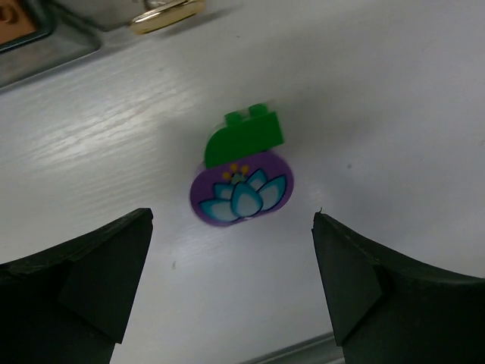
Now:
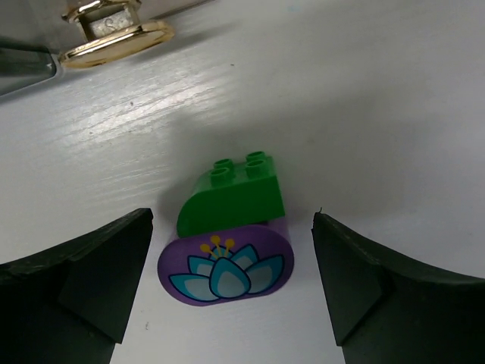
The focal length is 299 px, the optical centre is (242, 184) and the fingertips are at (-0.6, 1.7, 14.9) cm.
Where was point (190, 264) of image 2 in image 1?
[215, 190]
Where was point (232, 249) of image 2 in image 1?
[247, 173]
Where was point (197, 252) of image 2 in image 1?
[220, 179]
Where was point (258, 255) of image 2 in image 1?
[266, 176]
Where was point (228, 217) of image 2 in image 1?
[243, 147]
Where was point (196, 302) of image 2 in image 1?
[221, 224]
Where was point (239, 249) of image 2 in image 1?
[252, 173]
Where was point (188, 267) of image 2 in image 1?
[213, 193]
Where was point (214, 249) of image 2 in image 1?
[233, 175]
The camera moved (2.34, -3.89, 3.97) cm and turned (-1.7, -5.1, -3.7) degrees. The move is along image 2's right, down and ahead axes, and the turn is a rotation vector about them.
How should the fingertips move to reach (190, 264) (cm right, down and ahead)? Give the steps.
Match in image 1: (215, 190)
Lens distortion: small
Corrected for the turn = (215, 190) rotated by (1.7, 5.1, 3.7) degrees = (242, 180)
Parallax in y = 180 − 264 = -84 px
Pixels from centre = 180 − 184 = -4 px
Depth = (focal length × move down − pixels from centre × move ahead) ÷ parallax = (299 × (-3.89) − (-4) × 3.97) ÷ (-84) = (-1163.11 − (-15.88)) ÷ (-84) = -1147.23 ÷ (-84) = 13.7 cm
Right of the camera = (x − centre x) × depth ÷ focal length = (190 − 242) × 13.7 ÷ 299 = -2.4 cm
Down from the camera = (y − centre y) × depth ÷ focal length = (264 − 184) × 13.7 ÷ 299 = 3.7 cm
From the fingertips = (right, down, depth) − fingertips = (-2.4, 3.7, 13.7) − (-0.6, 1.7, 14.9) = (-1.8, 2.0, -1.2) cm
Between the fingers? yes
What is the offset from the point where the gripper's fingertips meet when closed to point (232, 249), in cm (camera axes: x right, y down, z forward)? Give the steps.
Match in image 1: (247, 173)
Lens distortion: small
Corrected for the turn = (247, 173) rotated by (1.7, 5.1, 3.7) degrees = (275, 165)
Parallax in y = 165 − 249 = -84 px
Pixels from centre = 165 − 184 = -19 px
Depth = (focal length × move down − pixels from centre × move ahead) ÷ parallax = (299 × (-3.89) − (-19) × 3.97) ÷ (-84) = (-1163.11 − (-75.43)) ÷ (-84) = -1087.68 ÷ (-84) = 12.9 cm
Right of the camera = (x − centre x) × depth ÷ focal length = (232 − 242) × 12.9 ÷ 299 = -0.4 cm
Down from the camera = (y − centre y) × depth ÷ focal length = (249 − 184) × 12.9 ÷ 299 = 2.8 cm
From the fingertips = (right, down, depth) − fingertips = (-0.4, 2.8, 12.9) − (-0.6, 1.7, 14.9) = (0.2, 1.1, -2.0) cm
Between the fingers? yes
